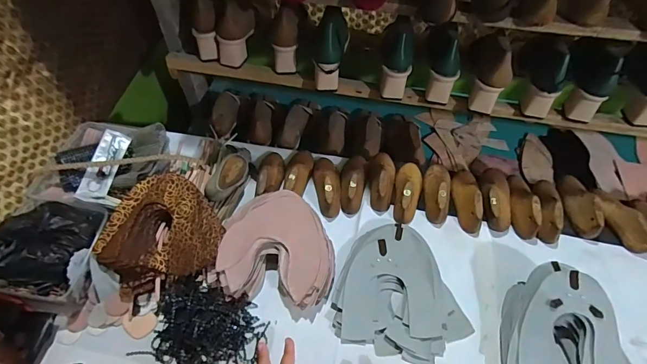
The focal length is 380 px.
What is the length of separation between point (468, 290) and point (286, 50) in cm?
56.8

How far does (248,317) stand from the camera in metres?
0.609

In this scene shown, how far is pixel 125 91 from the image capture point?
1030mm

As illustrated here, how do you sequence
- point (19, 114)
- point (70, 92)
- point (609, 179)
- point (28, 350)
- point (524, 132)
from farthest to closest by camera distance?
point (524, 132) > point (609, 179) > point (70, 92) > point (19, 114) > point (28, 350)

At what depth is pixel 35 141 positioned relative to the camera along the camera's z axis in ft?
2.365

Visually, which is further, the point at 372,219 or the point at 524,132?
the point at 524,132

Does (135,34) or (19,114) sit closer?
(19,114)

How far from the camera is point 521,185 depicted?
754 millimetres

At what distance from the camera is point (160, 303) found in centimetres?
61.3

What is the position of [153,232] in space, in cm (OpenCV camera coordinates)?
(-28.7, 8.6, 63.4)

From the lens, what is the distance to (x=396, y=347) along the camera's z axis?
587 millimetres

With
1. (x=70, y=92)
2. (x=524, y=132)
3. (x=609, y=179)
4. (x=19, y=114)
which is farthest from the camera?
(x=524, y=132)

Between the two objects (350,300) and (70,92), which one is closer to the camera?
(350,300)

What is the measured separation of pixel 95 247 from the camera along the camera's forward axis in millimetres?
600

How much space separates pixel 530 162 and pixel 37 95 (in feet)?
3.726

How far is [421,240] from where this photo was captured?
669mm

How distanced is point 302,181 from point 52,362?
0.495m

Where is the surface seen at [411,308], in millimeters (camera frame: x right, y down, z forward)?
(141, 204, 612)

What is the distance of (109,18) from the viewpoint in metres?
0.849

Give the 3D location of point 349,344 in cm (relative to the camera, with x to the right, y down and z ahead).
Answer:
(4.0, 25.4, 59.1)

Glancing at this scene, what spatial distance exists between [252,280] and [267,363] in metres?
0.141

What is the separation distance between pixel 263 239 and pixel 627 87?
758 mm

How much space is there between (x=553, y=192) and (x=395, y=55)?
1.322 feet
